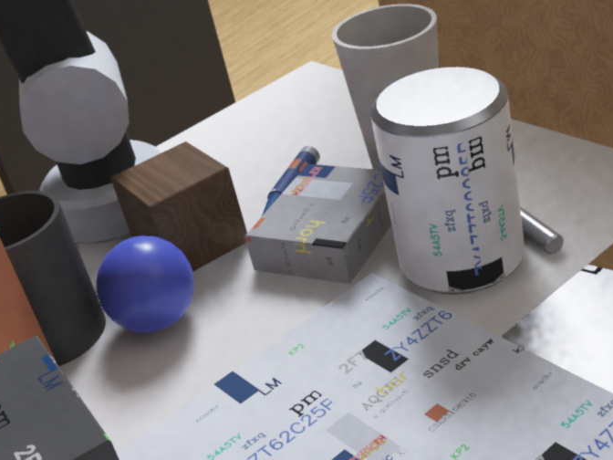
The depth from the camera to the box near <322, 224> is 611 mm.
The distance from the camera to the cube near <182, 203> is 624 mm.
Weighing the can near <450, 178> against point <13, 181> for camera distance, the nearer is the can near <450, 178>.
